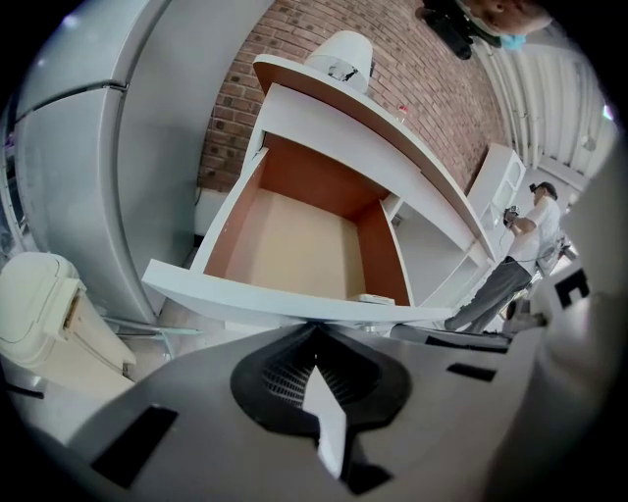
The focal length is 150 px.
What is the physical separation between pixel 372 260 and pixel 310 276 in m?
0.147

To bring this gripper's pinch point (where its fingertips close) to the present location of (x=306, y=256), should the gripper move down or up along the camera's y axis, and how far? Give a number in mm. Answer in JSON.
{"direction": "up", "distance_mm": 40}

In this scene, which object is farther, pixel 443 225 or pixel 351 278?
pixel 443 225

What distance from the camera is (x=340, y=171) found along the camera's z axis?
28.7 centimetres

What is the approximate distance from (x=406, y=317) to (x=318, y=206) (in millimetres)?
316

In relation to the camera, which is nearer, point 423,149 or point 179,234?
point 423,149

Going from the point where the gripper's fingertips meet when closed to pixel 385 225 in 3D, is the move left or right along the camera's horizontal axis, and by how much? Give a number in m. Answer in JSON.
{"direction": "right", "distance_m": 0.147}

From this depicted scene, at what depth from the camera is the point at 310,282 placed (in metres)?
0.265

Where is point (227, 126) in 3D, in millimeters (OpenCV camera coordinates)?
(-407, -575, 514)

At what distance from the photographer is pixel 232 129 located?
20.83 inches

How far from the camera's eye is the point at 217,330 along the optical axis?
464mm

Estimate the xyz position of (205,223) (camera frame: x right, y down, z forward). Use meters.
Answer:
(-0.620, -0.152, 0.729)

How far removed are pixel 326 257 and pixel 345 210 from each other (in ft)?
0.502

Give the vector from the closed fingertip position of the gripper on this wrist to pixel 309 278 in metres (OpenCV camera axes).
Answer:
(-0.017, 0.001, 0.158)

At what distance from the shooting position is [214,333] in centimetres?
45.6

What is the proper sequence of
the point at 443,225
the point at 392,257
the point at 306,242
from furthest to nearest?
1. the point at 443,225
2. the point at 306,242
3. the point at 392,257

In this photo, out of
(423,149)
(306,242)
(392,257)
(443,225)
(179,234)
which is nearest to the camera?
(423,149)

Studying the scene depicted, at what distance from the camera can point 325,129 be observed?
20.4 centimetres

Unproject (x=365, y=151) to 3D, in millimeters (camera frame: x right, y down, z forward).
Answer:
(92, -177, 231)

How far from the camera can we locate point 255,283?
0.223 m

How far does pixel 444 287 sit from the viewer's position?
2.455 ft

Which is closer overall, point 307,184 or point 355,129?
point 355,129

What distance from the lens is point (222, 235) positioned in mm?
144

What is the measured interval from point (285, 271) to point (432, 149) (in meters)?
1.357

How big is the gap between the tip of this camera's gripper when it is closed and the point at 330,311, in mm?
11

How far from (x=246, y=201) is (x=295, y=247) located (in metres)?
0.124
